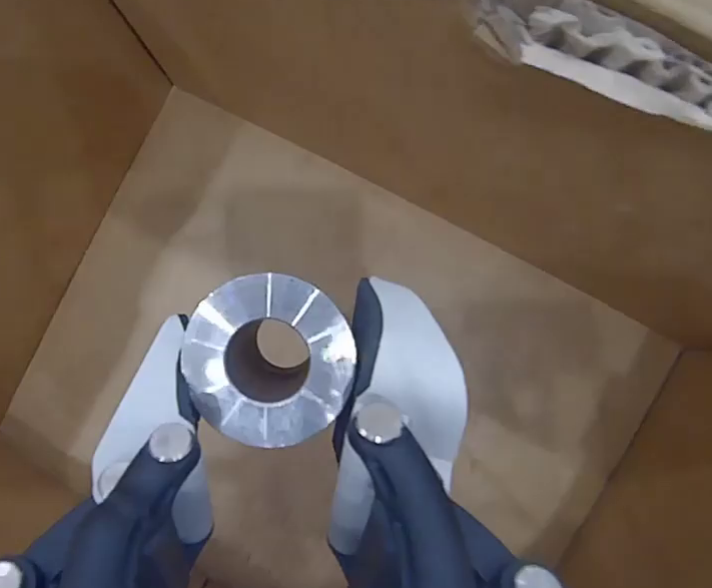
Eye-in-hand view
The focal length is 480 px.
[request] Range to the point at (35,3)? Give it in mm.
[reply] approximately 144mm
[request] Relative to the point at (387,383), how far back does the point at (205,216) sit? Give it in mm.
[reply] approximately 153mm
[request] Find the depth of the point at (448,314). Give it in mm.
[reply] approximately 246mm
